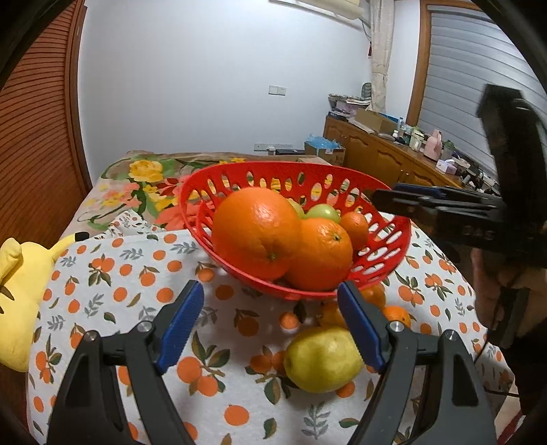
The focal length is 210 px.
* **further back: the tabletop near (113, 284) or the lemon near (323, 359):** the tabletop
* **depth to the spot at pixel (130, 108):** 135.9 centimetres
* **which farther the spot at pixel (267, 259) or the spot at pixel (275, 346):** the spot at pixel (275, 346)
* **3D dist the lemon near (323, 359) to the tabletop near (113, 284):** 24.6 centimetres
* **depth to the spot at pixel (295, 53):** 147.6 centimetres
